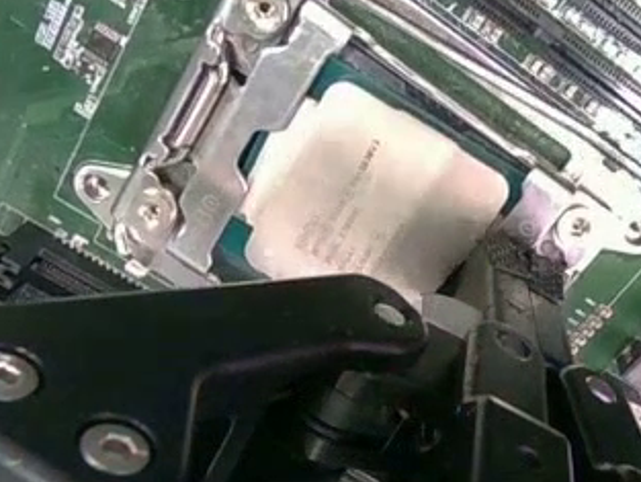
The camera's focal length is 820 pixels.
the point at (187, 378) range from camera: 3.3 inches
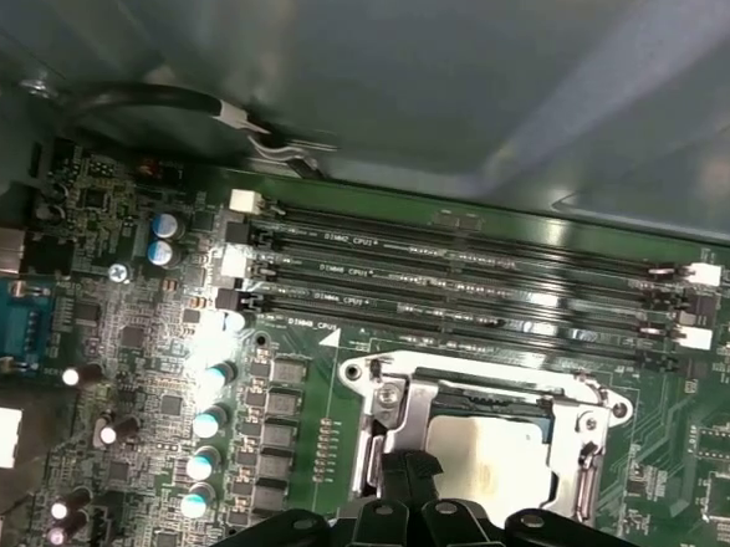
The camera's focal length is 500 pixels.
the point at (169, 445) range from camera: 6.5 inches
